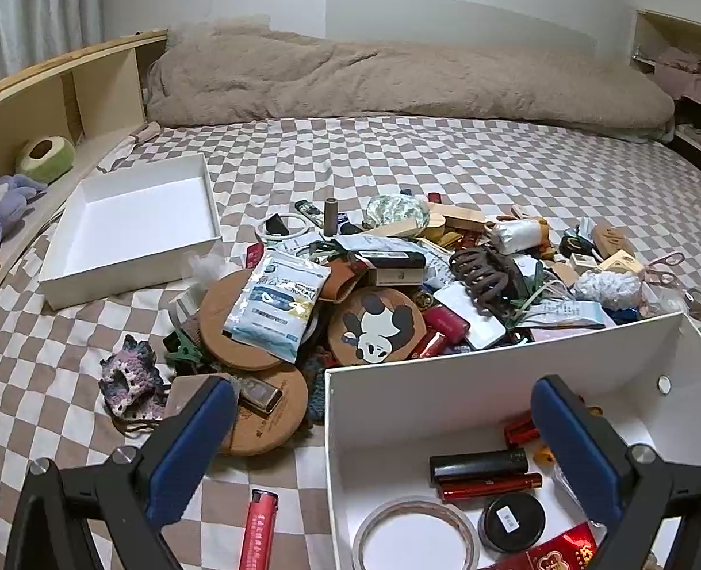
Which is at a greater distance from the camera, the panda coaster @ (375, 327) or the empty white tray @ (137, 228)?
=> The empty white tray
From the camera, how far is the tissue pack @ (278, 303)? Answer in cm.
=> Approximately 30.8 cm
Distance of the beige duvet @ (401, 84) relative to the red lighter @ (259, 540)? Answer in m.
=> Approximately 1.089 m
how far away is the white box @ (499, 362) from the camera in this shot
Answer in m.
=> Approximately 0.202 m
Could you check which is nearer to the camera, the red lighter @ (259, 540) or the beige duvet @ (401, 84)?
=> The red lighter
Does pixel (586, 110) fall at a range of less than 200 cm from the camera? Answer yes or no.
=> Yes
